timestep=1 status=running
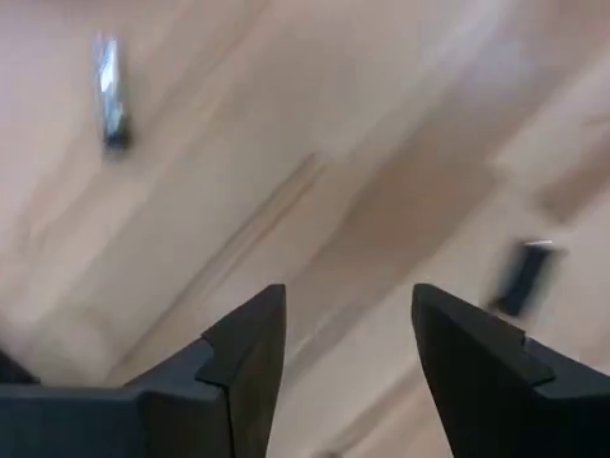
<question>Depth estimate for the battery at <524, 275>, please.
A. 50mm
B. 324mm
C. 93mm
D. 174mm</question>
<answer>D</answer>
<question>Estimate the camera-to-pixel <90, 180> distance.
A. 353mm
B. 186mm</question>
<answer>B</answer>
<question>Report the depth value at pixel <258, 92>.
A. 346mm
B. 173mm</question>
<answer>B</answer>
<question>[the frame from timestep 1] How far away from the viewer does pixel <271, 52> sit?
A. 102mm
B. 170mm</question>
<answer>B</answer>
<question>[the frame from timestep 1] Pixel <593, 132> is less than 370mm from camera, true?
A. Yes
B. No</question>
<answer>A</answer>
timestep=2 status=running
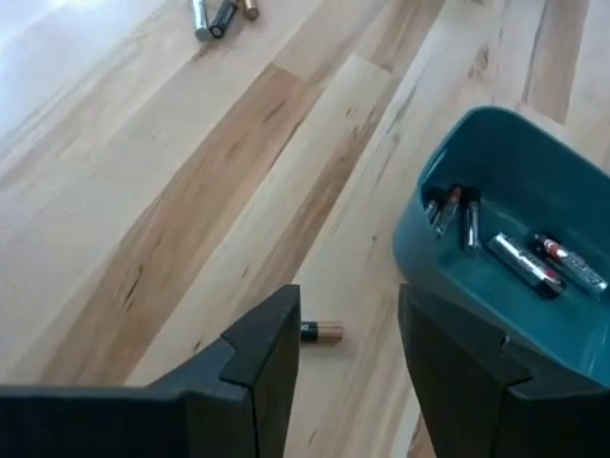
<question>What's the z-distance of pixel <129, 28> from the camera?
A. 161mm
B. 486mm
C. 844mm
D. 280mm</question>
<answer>D</answer>
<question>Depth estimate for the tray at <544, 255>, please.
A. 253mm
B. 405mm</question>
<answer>A</answer>
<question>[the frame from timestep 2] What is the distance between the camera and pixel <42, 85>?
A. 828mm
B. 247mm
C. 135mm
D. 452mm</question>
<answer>B</answer>
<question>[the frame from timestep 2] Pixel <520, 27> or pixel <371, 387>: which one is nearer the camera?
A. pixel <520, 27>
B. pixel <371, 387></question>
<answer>B</answer>
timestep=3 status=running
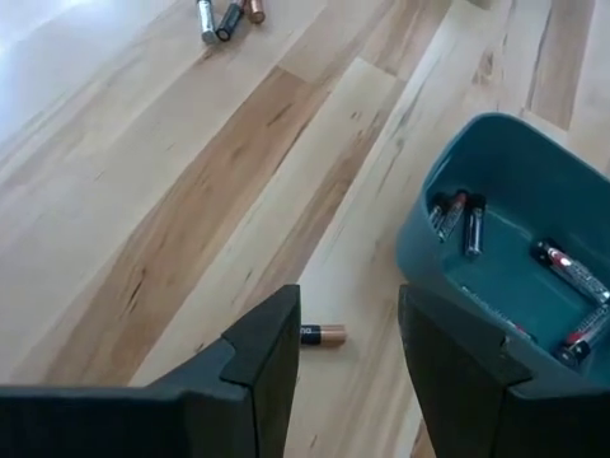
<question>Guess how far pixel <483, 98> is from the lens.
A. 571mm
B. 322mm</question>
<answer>B</answer>
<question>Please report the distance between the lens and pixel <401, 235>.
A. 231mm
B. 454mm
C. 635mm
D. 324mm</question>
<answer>A</answer>
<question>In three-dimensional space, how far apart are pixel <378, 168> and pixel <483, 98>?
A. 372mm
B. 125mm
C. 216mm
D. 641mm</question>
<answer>B</answer>
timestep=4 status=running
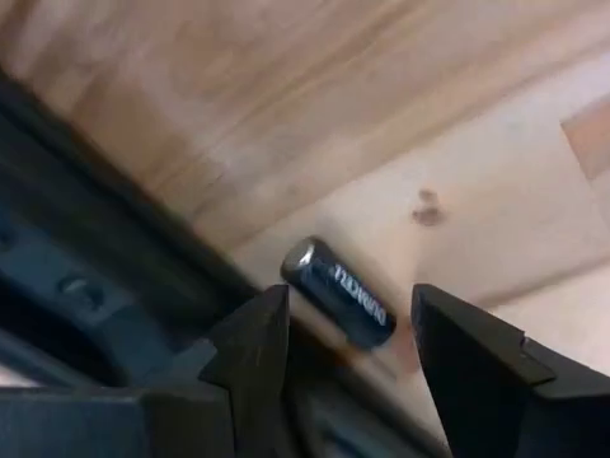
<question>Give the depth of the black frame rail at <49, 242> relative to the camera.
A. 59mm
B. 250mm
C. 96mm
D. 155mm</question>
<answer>C</answer>
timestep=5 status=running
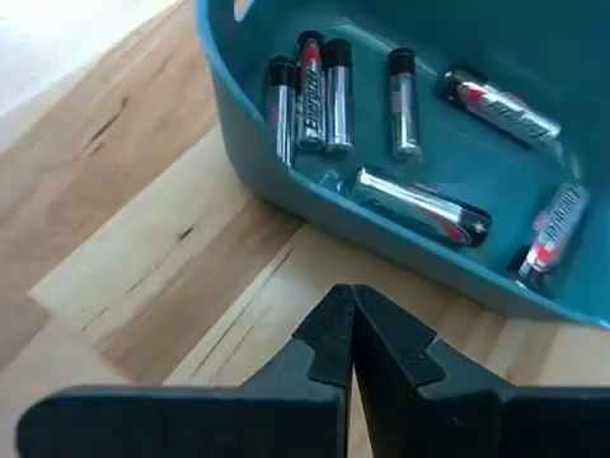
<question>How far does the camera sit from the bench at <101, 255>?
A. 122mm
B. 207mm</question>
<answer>A</answer>
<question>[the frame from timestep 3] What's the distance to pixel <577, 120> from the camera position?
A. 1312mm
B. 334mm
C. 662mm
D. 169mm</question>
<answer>B</answer>
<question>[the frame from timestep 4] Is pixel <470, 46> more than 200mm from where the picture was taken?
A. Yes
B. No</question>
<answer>B</answer>
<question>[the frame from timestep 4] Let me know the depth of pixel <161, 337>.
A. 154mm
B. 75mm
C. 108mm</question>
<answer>C</answer>
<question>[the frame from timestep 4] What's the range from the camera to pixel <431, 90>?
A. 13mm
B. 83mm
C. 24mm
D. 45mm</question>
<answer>B</answer>
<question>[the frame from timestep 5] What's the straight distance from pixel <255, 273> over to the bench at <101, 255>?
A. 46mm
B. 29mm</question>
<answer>A</answer>
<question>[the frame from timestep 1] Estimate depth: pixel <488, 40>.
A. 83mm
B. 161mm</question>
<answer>B</answer>
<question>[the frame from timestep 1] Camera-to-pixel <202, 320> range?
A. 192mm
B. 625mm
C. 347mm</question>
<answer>A</answer>
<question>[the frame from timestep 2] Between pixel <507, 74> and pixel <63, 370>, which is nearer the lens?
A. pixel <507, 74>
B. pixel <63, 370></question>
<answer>B</answer>
